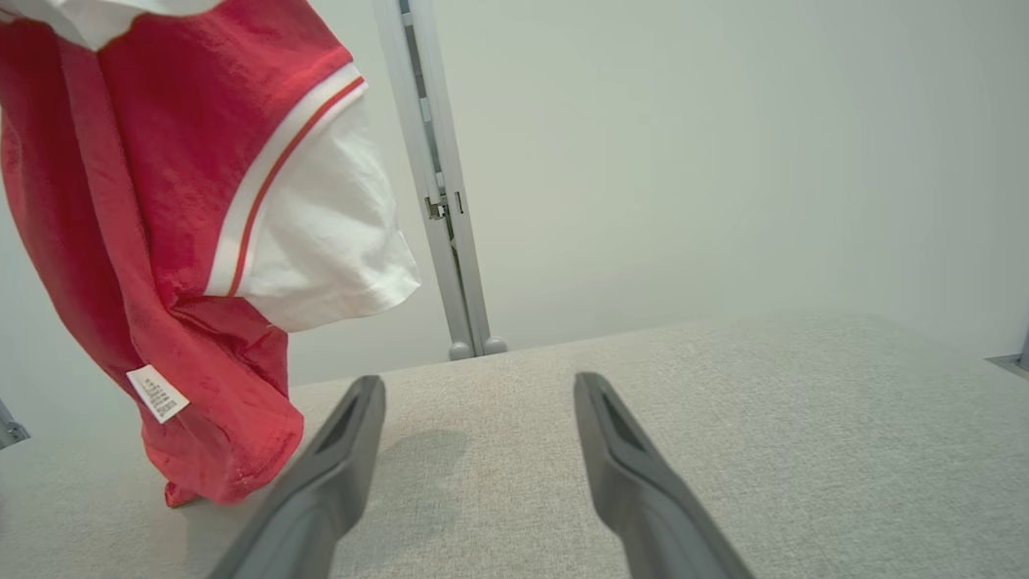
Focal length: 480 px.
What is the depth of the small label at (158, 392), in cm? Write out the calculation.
Actual size: about 2.7 cm
Opposite edges: (141, 368), (175, 414)
Size in pixels = sqrt((175 - 141)^2 + (414 - 368)^2) = 57 px
Distance from the camera = focal length * actual size / size in pixels = 480 * 2.7 / 57 = 22.7 cm
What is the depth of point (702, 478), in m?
0.294
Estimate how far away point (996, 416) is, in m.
0.298
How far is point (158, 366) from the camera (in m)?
0.227
